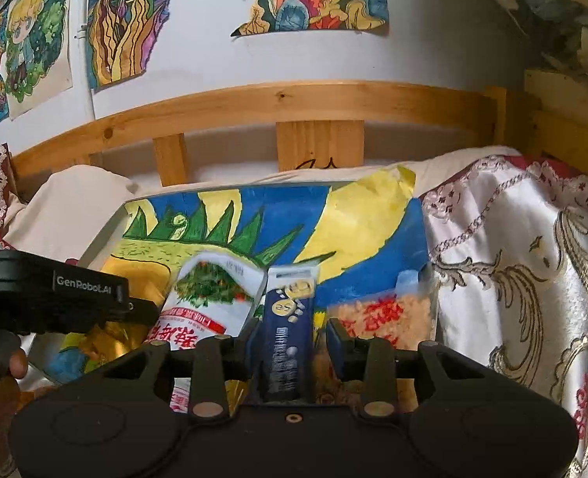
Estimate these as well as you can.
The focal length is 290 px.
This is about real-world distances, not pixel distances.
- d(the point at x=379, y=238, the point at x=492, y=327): 0.129 metres.
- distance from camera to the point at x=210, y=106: 0.362 metres.
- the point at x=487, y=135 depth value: 0.346 metres.
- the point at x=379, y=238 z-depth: 0.259 metres.
